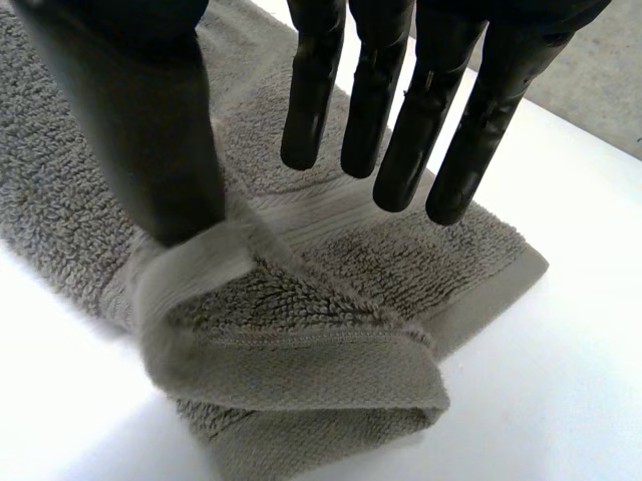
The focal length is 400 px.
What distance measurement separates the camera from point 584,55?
45.9 centimetres

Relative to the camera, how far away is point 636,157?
465 mm

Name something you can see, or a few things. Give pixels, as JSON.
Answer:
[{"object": "towel", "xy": [302, 362]}]

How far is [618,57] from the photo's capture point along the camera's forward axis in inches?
17.39

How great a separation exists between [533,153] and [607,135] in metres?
0.16

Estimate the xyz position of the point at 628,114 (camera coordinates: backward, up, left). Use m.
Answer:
(-0.457, 0.143, -0.363)

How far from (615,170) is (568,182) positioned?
9.4cm

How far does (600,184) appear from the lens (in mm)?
385

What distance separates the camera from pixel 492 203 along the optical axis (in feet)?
1.05

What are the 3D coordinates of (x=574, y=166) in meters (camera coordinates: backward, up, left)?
(-0.400, 0.072, -0.263)

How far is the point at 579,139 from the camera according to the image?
1.501ft

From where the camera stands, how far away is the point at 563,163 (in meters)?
0.40

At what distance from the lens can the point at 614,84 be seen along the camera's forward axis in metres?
0.45
